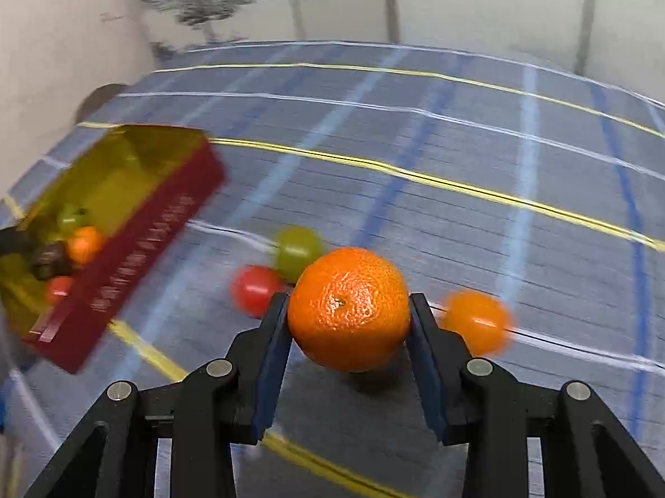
Moving straight from the camera at a steady speed, which of the orange seen at (347, 310) or the red tomato seen at (254, 285) would be reached later?
A. the orange B. the red tomato

B.

Does the orange seen at (347, 310) fail to be nearer the camera than the red tomato seen at (254, 285)?
A. yes B. no

B.

